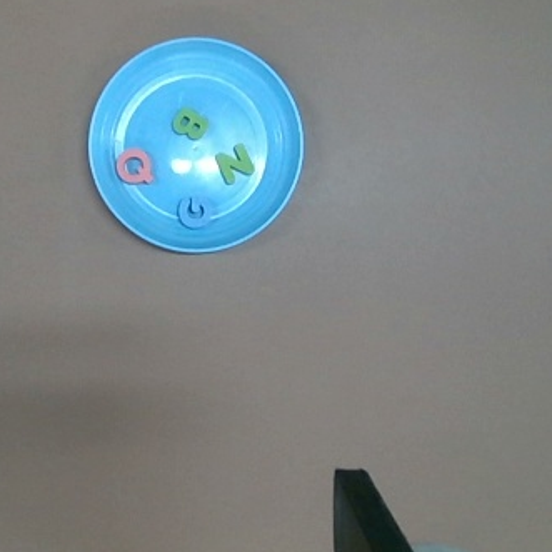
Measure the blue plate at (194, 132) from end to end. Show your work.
Actual size ≈ 19.8 cm
Endpoints: (120, 220), (271, 69)
Size in the image = √((271 − 120)² + (220 − 69)²) = 214 px
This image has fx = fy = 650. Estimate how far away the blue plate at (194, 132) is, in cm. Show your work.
Depth = focal length × actual size ÷ size in the image = 650 × 19.8 ÷ 214 = 60.1 cm
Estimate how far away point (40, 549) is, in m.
0.621
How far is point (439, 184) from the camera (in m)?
0.620
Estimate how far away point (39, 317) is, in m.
0.620
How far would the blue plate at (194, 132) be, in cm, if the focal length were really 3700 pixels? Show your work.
Depth = focal length × actual size ÷ size in the image = 3700 × 19.8 ÷ 214 = 342.3 cm
